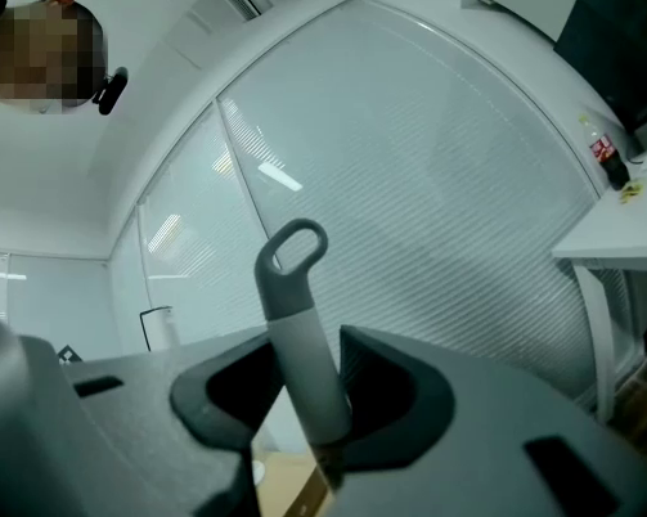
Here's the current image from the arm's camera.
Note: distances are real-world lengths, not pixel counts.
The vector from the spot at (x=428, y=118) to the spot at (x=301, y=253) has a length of 649mm.
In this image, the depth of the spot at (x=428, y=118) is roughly 505mm.
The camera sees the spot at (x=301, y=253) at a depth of 680mm.
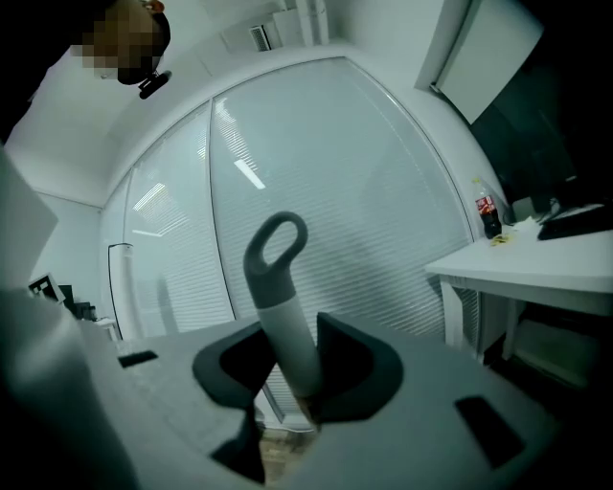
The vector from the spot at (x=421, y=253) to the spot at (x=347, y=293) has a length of 341mm.
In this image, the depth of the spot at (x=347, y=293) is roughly 515mm.
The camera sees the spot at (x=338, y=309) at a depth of 515mm.
